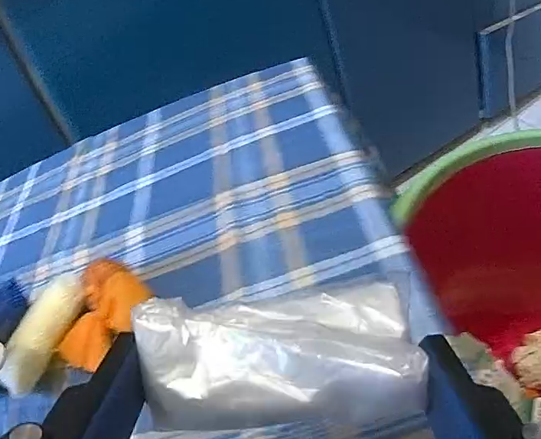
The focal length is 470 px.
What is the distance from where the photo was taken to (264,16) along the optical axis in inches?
27.69

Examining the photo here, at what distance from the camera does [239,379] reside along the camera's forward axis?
0.345 ft

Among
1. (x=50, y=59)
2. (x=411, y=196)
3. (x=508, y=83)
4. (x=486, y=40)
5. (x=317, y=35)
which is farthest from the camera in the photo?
(x=508, y=83)

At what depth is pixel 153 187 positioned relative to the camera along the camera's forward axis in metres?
0.359

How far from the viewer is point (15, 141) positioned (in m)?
0.620

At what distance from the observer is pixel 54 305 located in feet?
0.841

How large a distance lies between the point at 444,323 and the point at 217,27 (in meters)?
0.611

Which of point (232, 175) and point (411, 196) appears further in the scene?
point (232, 175)

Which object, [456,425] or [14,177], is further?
[14,177]

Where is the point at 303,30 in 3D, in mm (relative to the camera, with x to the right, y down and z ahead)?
(54, -318, 747)

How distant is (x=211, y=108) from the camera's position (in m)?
0.425

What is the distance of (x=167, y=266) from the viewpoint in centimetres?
28.8

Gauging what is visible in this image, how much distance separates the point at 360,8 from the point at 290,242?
0.655m

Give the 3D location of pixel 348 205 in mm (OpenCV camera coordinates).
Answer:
(46, -8, 274)

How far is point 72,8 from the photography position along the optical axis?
564 mm

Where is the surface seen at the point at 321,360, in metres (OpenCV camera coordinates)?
(0.011, 0.032, 0.102)

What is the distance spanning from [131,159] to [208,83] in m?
0.357

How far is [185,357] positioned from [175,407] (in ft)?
0.043

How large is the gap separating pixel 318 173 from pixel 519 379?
29.3 centimetres

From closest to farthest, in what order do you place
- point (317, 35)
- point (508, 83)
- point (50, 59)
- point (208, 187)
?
point (208, 187), point (50, 59), point (317, 35), point (508, 83)

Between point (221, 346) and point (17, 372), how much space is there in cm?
18.6

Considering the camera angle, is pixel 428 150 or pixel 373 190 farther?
pixel 428 150

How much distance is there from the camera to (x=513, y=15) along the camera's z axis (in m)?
0.947
